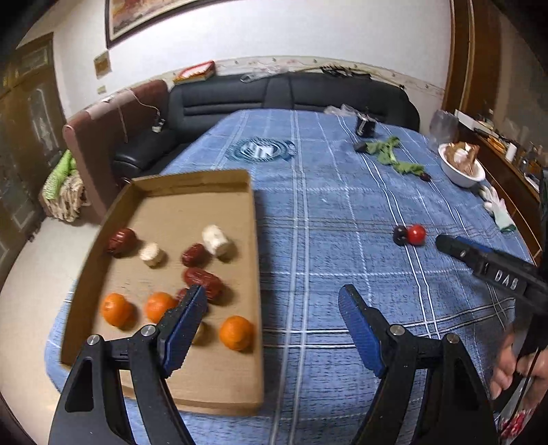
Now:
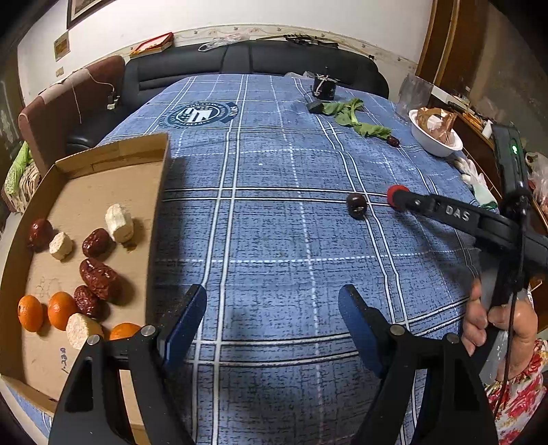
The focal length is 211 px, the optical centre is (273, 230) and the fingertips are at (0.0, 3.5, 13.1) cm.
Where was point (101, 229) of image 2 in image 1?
[200, 244]
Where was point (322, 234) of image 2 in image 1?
[373, 256]
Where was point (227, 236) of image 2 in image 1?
[306, 255]
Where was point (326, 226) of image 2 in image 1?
[376, 250]
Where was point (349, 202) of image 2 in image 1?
[394, 233]
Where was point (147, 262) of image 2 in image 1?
[251, 273]
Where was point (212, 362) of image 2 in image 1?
[299, 345]
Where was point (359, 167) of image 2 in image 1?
[399, 202]
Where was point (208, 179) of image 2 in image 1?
[284, 211]
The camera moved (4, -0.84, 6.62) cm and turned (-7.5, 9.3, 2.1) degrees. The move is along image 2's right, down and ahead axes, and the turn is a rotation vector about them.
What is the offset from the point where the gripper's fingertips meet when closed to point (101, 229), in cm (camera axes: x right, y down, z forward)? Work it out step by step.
Match in image 1: (200, 244)
Lens distortion: too large to triangulate
Estimated depth ≈ 14.7 cm
Right of the camera ≈ -15.9 cm
Down from the camera ≈ -0.1 cm
Offset = (right, down, depth) - fingertips = (-15.9, -0.1, 14.7) - (0.0, 3.5, 13.1) = (-15.9, -3.6, 1.6) cm
Would the fingertips close on that exact spot? no
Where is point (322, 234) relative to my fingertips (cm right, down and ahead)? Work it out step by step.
Match in image 1: (373, 256)
Lens distortion: too large to triangulate
Estimated depth ≈ 19.6 cm
Right of the camera ≈ 4.7 cm
Down from the camera ≈ 0.4 cm
Offset = (right, down, depth) - fingertips = (4.7, 0.4, 19.6) - (0.0, 3.5, 13.1) = (4.7, -3.1, 6.5) cm
Would the fingertips close on that exact spot? no
